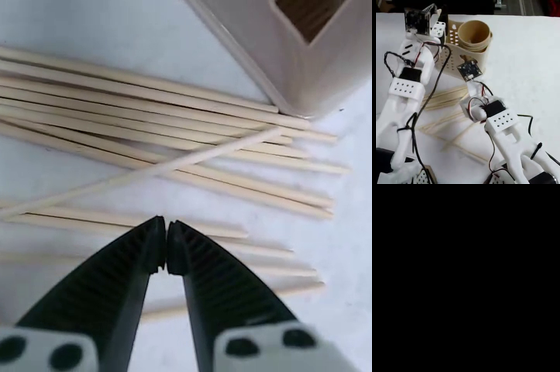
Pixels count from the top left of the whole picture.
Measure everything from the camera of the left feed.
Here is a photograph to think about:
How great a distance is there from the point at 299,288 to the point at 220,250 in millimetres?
88

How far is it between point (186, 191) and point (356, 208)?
0.091 metres

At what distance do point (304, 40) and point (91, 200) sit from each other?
0.126 metres

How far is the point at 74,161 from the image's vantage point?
0.619ft

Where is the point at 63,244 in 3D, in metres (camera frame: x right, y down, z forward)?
(-0.065, 0.031, 0.185)

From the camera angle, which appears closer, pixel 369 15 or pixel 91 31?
pixel 369 15

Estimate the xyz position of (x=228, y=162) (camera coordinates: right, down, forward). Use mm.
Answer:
(23, -12, 189)

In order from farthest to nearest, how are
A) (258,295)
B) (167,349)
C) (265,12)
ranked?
1. (167,349)
2. (265,12)
3. (258,295)

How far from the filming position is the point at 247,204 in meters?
0.188

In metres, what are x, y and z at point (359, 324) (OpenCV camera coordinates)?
(0.091, 0.073, 0.183)

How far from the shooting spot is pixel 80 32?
0.638ft

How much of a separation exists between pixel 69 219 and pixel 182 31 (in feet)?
0.392

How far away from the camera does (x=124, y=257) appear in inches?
4.40

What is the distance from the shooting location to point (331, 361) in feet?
0.236

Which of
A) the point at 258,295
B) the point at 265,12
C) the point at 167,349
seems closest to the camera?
the point at 258,295

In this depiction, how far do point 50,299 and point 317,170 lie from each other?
14.9cm

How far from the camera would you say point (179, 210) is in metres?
0.187

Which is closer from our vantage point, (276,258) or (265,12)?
(265,12)

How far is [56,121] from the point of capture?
0.611ft

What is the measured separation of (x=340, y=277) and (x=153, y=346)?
0.105 meters

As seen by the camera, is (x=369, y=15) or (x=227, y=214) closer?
(x=369, y=15)

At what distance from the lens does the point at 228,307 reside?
0.091m

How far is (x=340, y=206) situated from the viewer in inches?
7.39
